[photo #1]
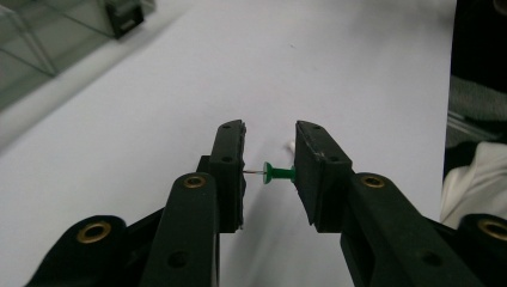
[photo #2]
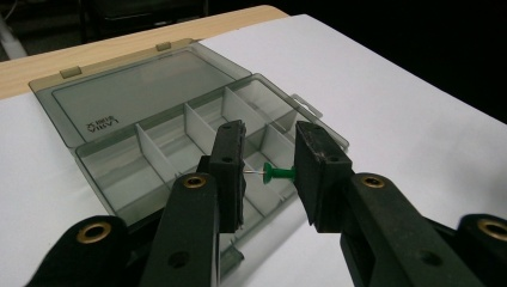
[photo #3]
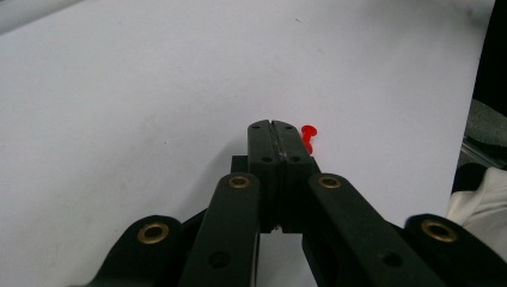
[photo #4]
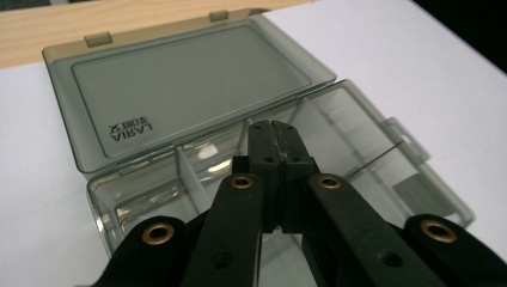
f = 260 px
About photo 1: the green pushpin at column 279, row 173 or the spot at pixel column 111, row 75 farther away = the spot at pixel column 111, row 75
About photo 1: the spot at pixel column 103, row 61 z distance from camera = 17 cm
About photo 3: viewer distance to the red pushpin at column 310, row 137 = 12 cm
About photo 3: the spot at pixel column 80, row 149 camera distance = 10 cm
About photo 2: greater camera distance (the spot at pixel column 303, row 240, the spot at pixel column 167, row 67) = the spot at pixel column 167, row 67
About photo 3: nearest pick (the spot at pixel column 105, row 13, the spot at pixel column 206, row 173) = the spot at pixel column 206, row 173
